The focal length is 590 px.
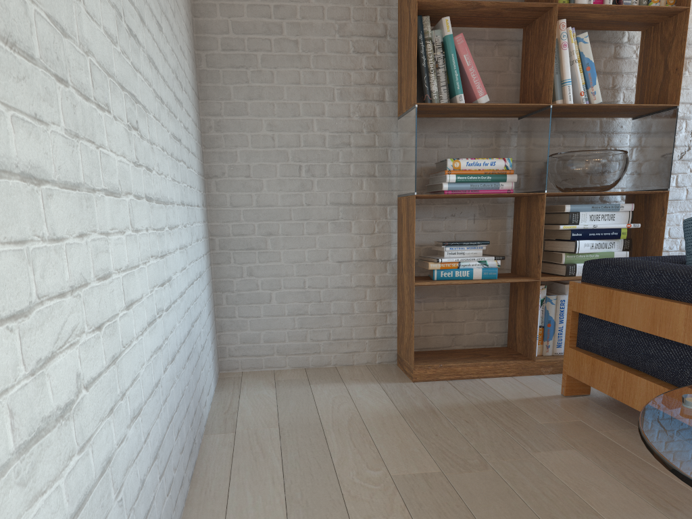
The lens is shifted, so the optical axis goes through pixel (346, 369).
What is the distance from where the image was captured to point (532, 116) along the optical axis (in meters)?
2.98

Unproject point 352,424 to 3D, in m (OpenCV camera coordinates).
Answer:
(0.03, 0.23, 2.45)

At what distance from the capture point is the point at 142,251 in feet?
4.44

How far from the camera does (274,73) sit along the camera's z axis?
117 inches

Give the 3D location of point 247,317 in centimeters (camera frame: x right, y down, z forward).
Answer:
(-54, -28, 325)

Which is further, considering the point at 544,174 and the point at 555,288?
the point at 555,288

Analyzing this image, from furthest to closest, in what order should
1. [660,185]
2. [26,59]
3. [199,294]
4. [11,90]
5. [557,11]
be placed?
[660,185] → [557,11] → [199,294] → [26,59] → [11,90]

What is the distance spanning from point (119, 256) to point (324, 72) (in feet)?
7.51

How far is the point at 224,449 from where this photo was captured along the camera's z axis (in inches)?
87.0

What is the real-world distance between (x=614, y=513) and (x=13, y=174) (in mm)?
1656

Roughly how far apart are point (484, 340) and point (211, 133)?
188 cm

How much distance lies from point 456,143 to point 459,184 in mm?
429

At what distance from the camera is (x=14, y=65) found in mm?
683

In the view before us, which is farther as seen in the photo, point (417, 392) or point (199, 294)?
point (417, 392)

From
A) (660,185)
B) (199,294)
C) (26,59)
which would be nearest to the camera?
(26,59)

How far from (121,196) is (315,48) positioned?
2.20 m

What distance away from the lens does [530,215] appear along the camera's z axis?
3.04m

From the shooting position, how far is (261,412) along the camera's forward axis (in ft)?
8.58

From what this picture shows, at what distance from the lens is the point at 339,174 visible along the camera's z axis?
3.13 meters

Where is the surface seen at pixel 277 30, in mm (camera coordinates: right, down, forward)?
(-340, -1676, 2917)

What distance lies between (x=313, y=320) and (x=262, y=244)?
50 centimetres

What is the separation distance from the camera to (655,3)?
110 inches

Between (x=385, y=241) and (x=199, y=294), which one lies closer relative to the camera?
(x=199, y=294)
